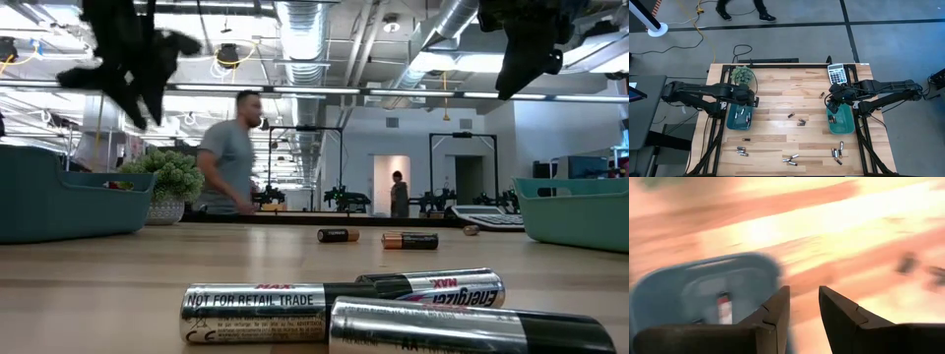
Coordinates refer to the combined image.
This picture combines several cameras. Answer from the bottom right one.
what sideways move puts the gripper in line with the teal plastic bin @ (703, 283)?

5.1 inches left

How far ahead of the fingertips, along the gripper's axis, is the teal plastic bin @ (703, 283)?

about 4.1 inches

